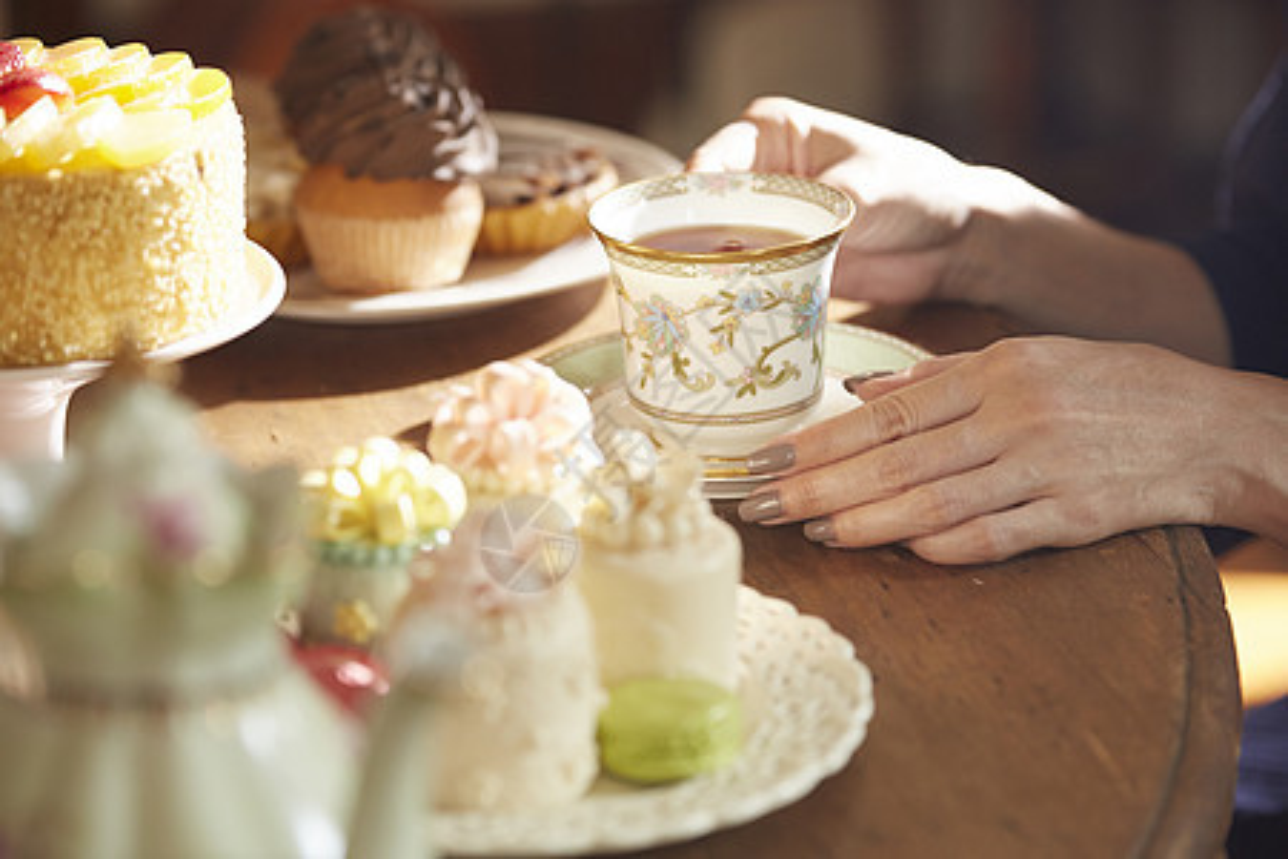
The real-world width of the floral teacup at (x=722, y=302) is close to 69 mm.
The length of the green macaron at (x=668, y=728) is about 38 mm.
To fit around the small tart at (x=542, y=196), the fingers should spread 64 mm.
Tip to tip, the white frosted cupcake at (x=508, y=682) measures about 78 mm.
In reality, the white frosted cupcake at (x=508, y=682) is 41 mm wide.
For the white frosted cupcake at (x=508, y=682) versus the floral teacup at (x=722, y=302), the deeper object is the floral teacup.
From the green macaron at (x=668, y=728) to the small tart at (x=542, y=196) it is 421 mm.
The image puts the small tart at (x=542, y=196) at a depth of 1097 mm.
